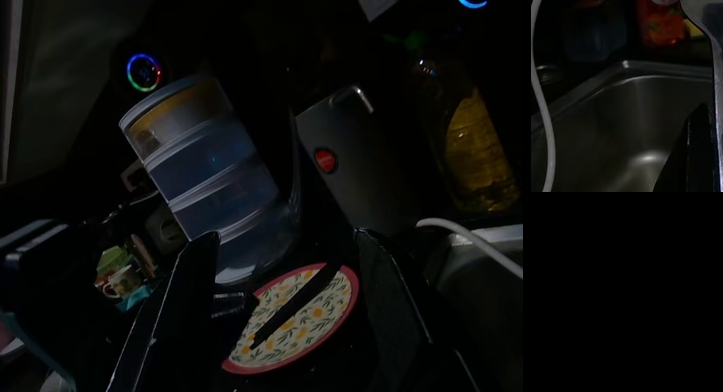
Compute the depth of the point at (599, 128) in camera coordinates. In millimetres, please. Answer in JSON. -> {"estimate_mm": 640}
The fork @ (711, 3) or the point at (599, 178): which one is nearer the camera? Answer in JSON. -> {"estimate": "fork @ (711, 3)"}
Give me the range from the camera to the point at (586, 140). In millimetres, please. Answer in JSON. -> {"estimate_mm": 616}
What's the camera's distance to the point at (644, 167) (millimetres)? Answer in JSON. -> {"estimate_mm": 703}
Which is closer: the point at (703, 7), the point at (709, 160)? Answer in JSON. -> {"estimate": "point at (709, 160)"}
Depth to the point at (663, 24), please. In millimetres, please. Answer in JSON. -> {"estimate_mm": 690}
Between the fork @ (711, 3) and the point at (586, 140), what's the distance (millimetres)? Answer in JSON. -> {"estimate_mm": 513}
